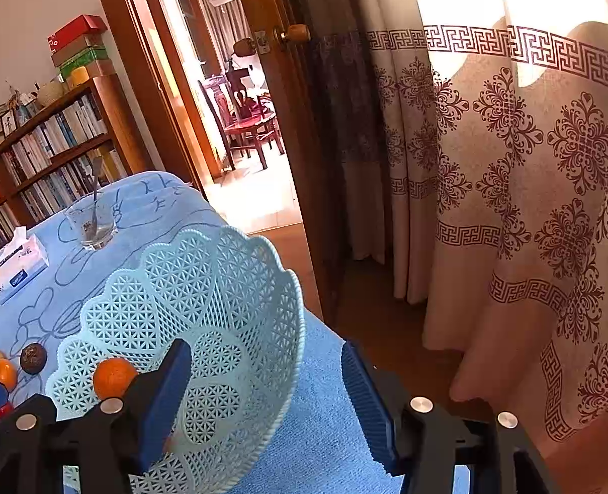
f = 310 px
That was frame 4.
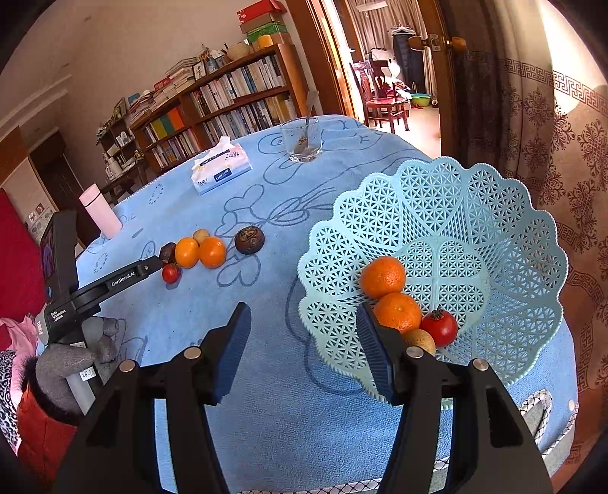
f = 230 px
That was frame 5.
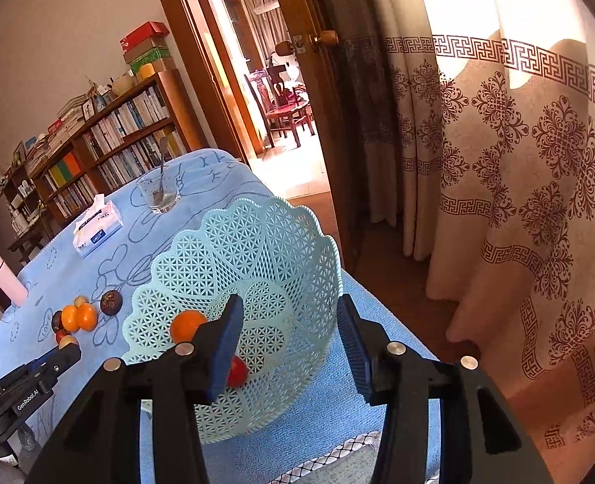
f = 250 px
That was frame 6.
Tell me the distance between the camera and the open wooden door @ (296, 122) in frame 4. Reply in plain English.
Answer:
The depth of the open wooden door @ (296, 122) in frame 4 is 70.2 centimetres.
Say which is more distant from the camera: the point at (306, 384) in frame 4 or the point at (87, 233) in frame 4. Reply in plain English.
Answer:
Between the point at (306, 384) in frame 4 and the point at (87, 233) in frame 4, the one lying at greater depth is the point at (87, 233) in frame 4.
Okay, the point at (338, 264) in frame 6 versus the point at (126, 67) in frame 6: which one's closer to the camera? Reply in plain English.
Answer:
Between the point at (338, 264) in frame 6 and the point at (126, 67) in frame 6, the one closer to the camera is the point at (338, 264) in frame 6.
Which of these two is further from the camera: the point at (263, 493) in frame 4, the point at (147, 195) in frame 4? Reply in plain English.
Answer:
Of the point at (263, 493) in frame 4 and the point at (147, 195) in frame 4, the one sitting further away is the point at (147, 195) in frame 4.
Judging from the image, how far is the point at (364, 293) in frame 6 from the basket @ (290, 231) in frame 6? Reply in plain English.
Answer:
Going straight from the point at (364, 293) in frame 6 to the basket @ (290, 231) in frame 6 covers 8.2 centimetres.
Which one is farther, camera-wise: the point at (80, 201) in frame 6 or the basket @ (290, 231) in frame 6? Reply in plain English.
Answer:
Ranking the point at (80, 201) in frame 6 and the basket @ (290, 231) in frame 6 by depth, the farther comes out as the point at (80, 201) in frame 6.
